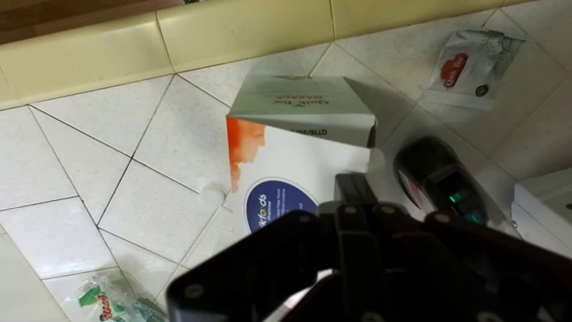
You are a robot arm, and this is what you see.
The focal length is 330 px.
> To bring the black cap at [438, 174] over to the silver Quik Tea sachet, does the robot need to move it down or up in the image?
up
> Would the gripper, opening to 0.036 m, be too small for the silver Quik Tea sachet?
yep
